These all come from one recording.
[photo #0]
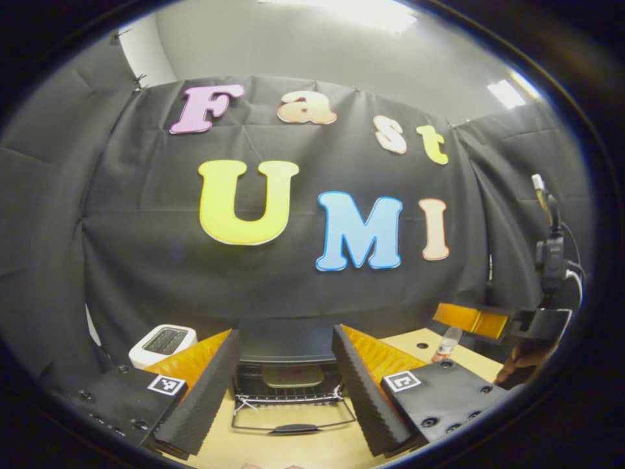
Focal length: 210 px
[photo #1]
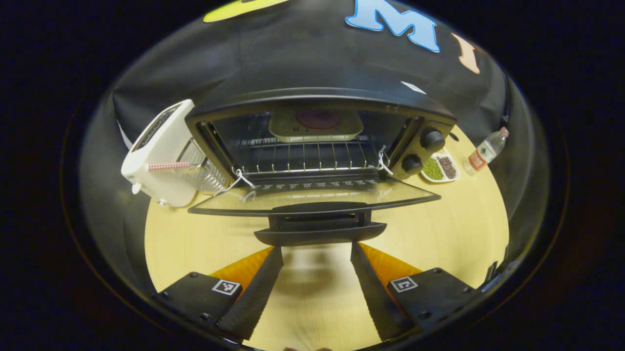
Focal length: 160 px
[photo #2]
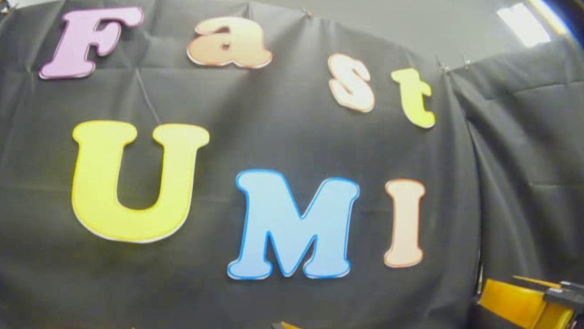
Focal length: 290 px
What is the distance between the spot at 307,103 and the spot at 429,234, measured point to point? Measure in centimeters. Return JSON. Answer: {"answer_cm": 70.9}
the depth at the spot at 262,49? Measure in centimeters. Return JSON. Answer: {"answer_cm": 87.3}
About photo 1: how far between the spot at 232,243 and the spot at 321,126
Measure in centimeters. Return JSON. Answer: {"answer_cm": 27.0}
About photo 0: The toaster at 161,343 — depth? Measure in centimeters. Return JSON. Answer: {"answer_cm": 35.5}
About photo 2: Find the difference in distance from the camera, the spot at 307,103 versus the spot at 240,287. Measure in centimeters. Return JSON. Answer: {"answer_cm": 19.4}
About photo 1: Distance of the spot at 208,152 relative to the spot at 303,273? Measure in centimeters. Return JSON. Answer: {"answer_cm": 22.8}
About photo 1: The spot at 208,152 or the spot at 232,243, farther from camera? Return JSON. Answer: {"answer": "spot at 232,243"}
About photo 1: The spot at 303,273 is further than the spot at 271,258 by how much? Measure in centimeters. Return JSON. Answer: {"answer_cm": 7.6}
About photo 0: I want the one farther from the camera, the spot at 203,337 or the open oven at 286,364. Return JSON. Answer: {"answer": "spot at 203,337"}
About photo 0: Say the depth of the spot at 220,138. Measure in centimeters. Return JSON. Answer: {"answer_cm": 66.2}
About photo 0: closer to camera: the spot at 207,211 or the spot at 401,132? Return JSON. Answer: {"answer": "spot at 207,211"}
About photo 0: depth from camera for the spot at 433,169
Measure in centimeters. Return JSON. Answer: {"answer_cm": 89.5}
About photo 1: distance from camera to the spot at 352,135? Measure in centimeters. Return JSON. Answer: {"answer_cm": 24.1}
